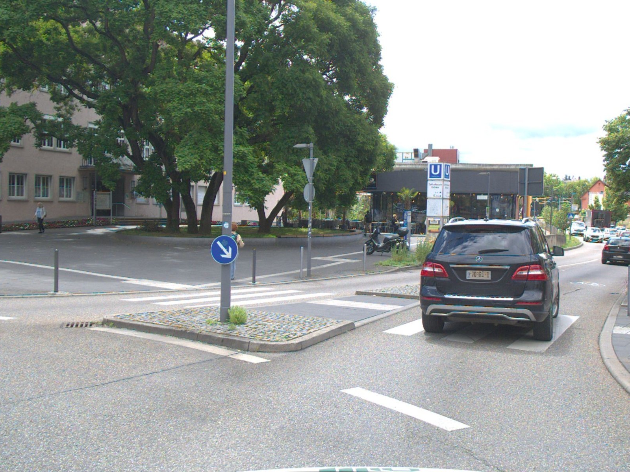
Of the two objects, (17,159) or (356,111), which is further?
(17,159)

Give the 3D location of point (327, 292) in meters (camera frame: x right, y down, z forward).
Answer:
(0.30, 1.36, 16.13)

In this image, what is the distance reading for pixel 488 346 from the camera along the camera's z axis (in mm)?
8769

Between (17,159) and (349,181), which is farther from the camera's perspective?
(17,159)

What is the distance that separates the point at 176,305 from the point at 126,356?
5.31m

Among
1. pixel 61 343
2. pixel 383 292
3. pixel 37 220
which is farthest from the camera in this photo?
pixel 37 220

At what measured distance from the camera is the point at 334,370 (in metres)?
7.20

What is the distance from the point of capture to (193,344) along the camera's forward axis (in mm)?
8525

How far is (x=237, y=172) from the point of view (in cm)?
2632

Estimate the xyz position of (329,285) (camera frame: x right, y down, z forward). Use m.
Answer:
(0.43, 1.36, 18.29)

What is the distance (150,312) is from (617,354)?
7.26 metres

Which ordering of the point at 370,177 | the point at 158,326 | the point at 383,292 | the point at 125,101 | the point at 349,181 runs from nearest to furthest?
the point at 158,326, the point at 383,292, the point at 125,101, the point at 349,181, the point at 370,177

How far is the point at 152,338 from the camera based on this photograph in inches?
354

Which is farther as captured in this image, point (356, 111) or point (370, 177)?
point (370, 177)

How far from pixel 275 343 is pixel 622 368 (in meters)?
4.14

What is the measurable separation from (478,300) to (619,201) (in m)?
9.97

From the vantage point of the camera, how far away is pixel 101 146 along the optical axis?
30.5 metres

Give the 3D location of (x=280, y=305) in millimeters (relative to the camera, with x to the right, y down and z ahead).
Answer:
(-711, 1369, 13081)

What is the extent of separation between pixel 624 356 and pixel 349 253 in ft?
68.3

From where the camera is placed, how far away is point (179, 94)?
2451 cm

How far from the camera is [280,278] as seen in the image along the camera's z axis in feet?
63.6

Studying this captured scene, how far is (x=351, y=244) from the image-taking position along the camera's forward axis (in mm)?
35467

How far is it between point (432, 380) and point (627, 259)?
29.3m
